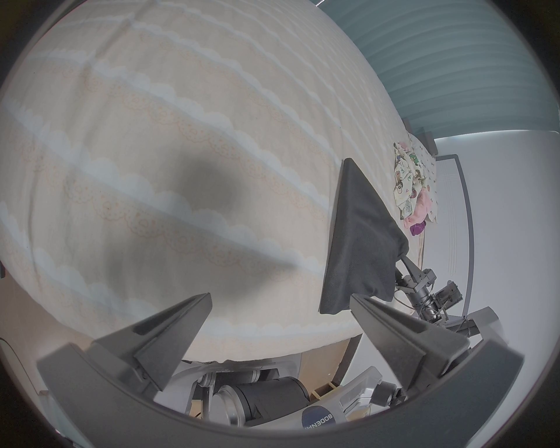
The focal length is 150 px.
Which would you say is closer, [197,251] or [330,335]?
[197,251]

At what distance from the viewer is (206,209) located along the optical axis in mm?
101

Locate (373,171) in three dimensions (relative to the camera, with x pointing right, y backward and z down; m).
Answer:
(0.211, -0.296, -0.118)

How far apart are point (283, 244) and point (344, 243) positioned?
0.286 ft

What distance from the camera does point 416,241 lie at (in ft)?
2.522

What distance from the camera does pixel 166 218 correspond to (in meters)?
0.085

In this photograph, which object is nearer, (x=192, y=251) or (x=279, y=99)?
(x=192, y=251)

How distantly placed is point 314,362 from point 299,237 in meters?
1.154

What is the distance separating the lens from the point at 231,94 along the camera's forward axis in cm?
11.0

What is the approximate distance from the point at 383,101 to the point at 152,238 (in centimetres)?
96.9

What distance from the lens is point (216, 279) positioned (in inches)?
4.06

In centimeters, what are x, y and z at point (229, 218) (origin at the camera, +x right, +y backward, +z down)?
(-3.8, -11.1, -0.4)

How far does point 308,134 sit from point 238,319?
8.31 inches

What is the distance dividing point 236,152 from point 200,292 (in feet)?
0.370

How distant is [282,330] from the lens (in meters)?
0.137

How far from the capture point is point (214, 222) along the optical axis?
0.343 ft

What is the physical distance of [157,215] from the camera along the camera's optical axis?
0.268 feet

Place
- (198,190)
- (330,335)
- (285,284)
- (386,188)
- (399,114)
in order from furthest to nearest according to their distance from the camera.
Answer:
(399,114), (386,188), (330,335), (285,284), (198,190)

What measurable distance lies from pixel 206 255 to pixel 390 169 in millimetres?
526

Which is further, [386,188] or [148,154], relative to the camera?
[386,188]

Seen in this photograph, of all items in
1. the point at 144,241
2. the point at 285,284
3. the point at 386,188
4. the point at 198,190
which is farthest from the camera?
the point at 386,188

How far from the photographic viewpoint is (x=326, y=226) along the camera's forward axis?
181mm

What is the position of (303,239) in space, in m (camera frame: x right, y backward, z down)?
(0.025, -0.156, 0.016)
